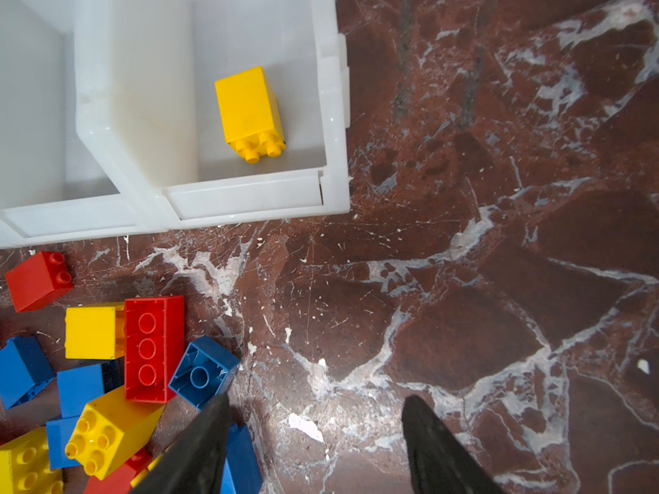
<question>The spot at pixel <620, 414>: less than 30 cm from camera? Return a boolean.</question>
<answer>true</answer>
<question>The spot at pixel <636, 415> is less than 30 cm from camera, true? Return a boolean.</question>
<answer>true</answer>
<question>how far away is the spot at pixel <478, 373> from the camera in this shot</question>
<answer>17.9 cm</answer>
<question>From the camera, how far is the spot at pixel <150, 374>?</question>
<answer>18.7 cm</answer>
